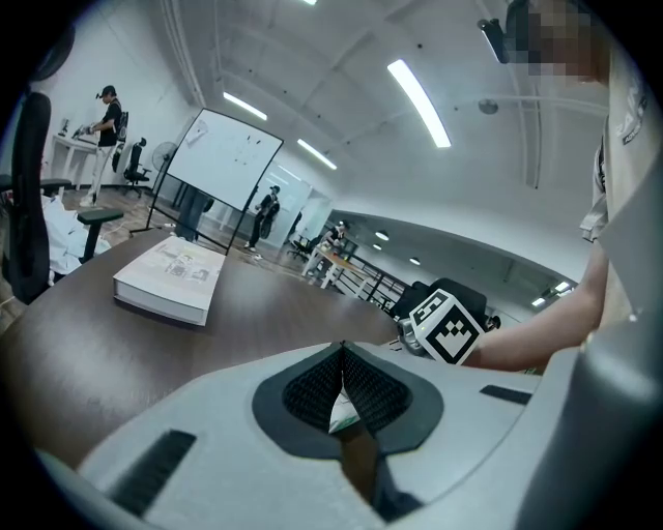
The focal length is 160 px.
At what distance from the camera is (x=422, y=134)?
229.0cm

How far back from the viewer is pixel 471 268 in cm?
402.6

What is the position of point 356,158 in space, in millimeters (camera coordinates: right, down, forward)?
(599, -3178, 4106)

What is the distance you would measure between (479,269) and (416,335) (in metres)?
5.721

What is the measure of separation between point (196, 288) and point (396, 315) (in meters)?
2.534

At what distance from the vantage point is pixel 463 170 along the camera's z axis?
2.233 metres

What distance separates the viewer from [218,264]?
0.344 meters

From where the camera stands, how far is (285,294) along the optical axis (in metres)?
0.499

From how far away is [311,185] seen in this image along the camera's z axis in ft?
15.579

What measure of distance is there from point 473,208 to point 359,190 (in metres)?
3.178

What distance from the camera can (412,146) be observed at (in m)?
2.713

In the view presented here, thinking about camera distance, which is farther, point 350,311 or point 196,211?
point 196,211

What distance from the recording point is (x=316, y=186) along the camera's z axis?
15.824 ft

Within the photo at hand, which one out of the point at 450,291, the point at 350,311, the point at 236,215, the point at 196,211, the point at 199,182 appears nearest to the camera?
the point at 350,311

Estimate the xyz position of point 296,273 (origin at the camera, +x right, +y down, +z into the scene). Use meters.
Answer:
(-0.880, 0.178, 3.401)

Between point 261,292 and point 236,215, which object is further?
point 236,215

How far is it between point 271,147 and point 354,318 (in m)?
1.817
